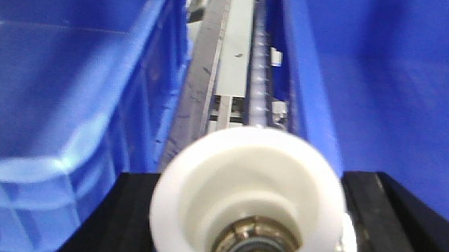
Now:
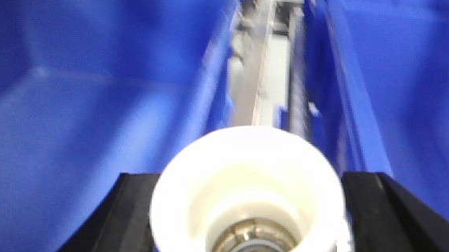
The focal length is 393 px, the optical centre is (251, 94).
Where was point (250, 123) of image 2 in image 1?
[209, 63]
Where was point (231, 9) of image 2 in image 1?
out of view
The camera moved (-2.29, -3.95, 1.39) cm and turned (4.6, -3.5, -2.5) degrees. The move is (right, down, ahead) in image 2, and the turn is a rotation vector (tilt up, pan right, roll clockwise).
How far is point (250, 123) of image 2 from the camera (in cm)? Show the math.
Match in image 1: (209, 63)
Lens distortion: small
With the camera's turn undone = (209, 63) rotated by (-4.6, 3.5, 2.5) degrees = (234, 93)
Disparity in y = 93 - 123 = -30 px
Pixels from centre = 93 - 94 = -1 px
Depth = (focal length × move down - pixels from centre × move ahead) / disparity = (393 × (-3.95) - (-1) × 1.39) / (-30) = (-1552.35 - (-1.39)) / (-30) = -1550.96 / (-30) = 51.7 cm
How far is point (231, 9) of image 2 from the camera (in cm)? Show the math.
Match in image 1: out of view, so can't triangulate
Estimated depth ≈ 53.2 cm
